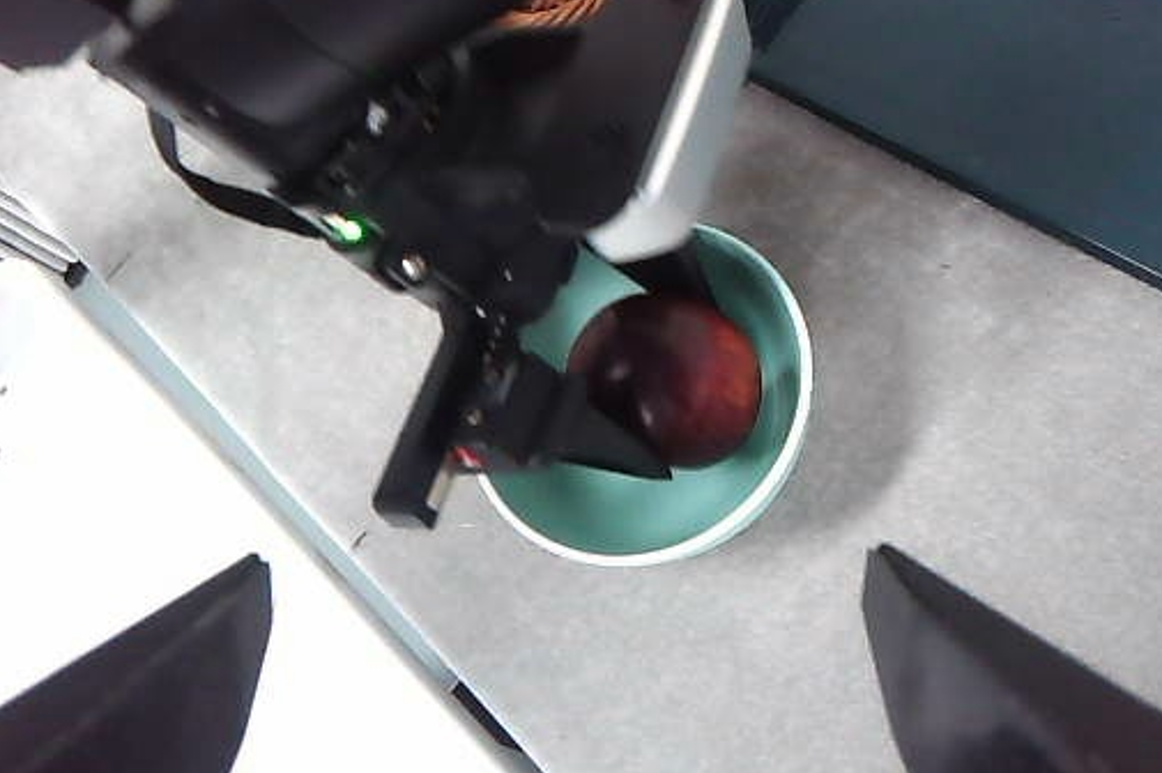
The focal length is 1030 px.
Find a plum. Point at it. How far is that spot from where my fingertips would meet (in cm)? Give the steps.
Where the fingertips would meet: pixel (576, 581), depth ≈ 12.3 cm
Plum: pixel (670, 369), depth ≈ 31.8 cm
Forward = object depth − fingertip depth = 31.8 − 12.3 = 19.5 cm
Right of the fingertips ≈ 3.1 cm
Down from the fingertips ≈ -1.8 cm
Total distance = √(forward² + right² + down²) = √(19.5² + 3.1² + (-1.8)²) = 19.8 cm
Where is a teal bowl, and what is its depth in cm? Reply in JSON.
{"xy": [599, 518], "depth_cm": 35.7}
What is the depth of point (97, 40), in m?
0.20
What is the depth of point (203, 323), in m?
0.50
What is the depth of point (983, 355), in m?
0.36
